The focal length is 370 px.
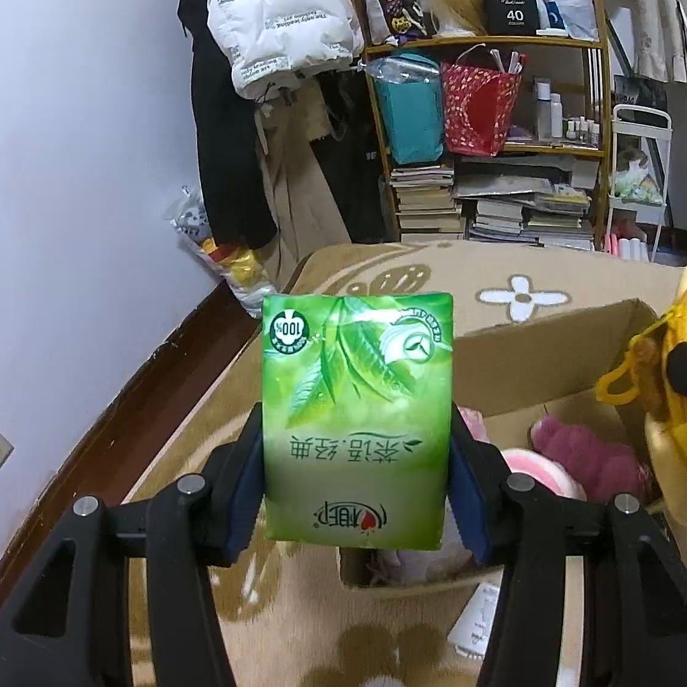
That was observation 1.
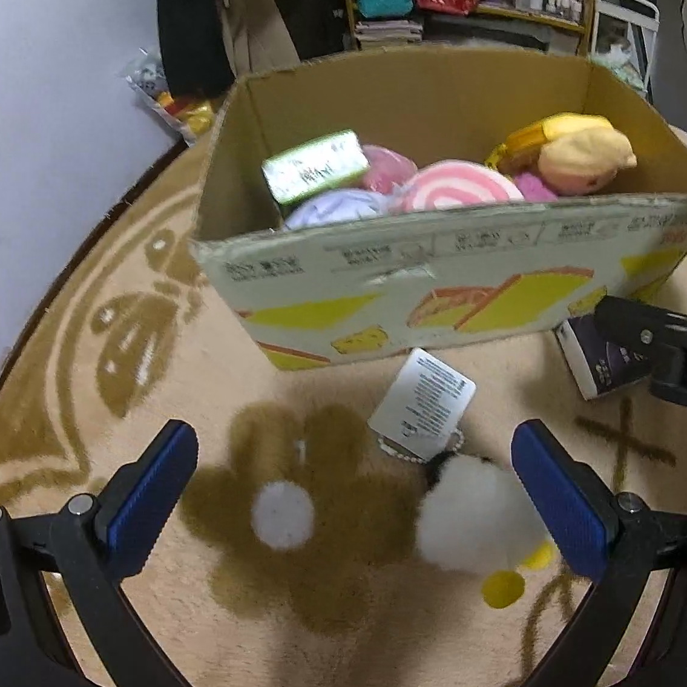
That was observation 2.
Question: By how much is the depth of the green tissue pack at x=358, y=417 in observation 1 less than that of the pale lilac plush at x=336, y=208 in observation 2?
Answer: 5.3 cm.

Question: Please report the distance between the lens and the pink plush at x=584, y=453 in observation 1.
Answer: 21.7 cm.

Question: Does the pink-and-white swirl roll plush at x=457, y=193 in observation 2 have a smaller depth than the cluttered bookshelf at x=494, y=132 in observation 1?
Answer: Yes.

